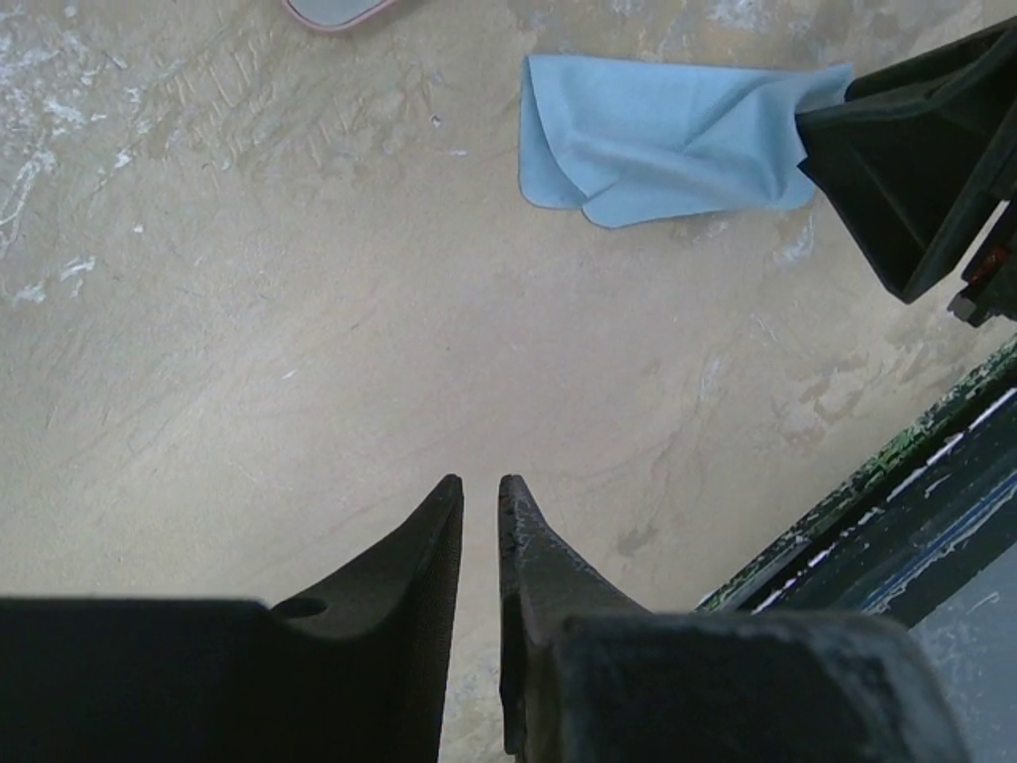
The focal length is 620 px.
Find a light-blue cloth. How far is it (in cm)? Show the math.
Pixel: (630, 142)
Edges: (681, 215), (687, 65)
Span in pixels = √((687 - 681)² + (215 - 65)²) = 150 px
Actual span ≈ 5.6 cm
Distance = focal length · actual span / span in pixels = 620 · 5.6 / 150 = 23.1 cm
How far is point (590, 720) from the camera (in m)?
0.030
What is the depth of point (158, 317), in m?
0.216
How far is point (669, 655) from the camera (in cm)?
3.1
